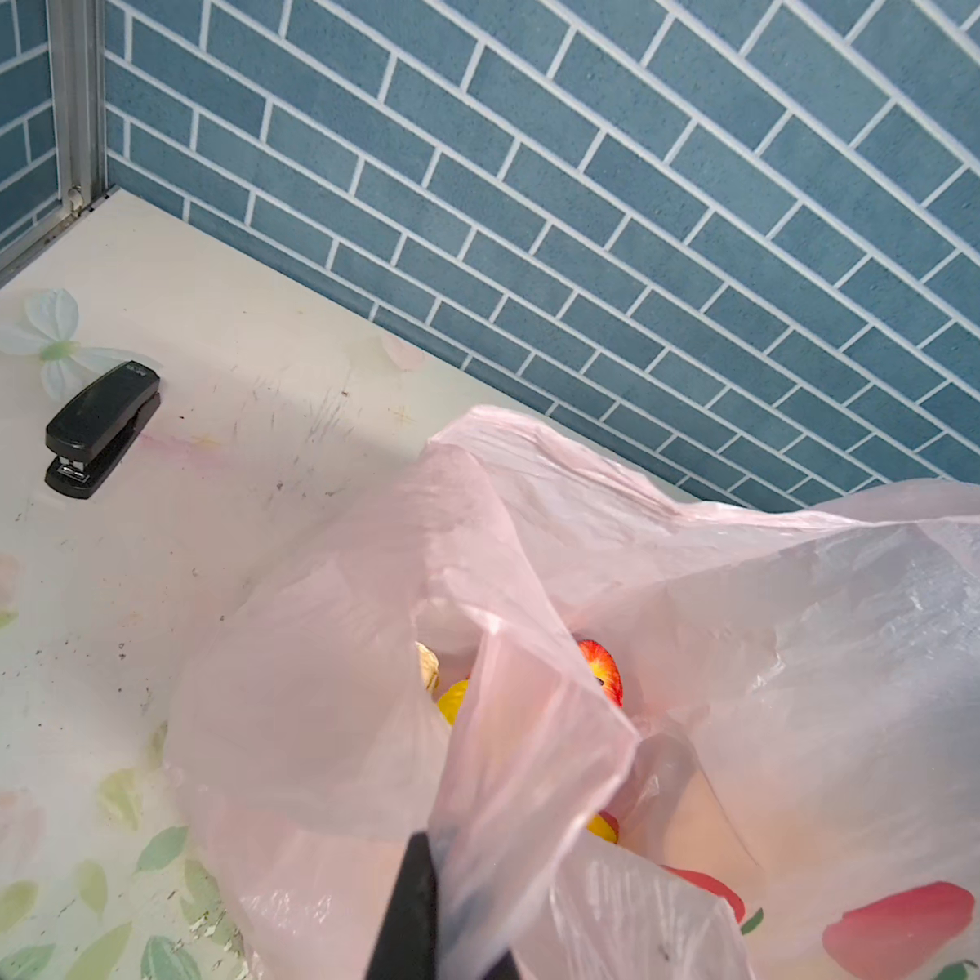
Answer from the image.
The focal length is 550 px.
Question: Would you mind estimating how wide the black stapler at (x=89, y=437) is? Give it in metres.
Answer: 0.049 m.

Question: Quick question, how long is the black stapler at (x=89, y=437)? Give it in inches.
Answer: 4.1 in.

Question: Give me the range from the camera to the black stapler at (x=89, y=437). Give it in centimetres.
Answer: 35.5 cm.

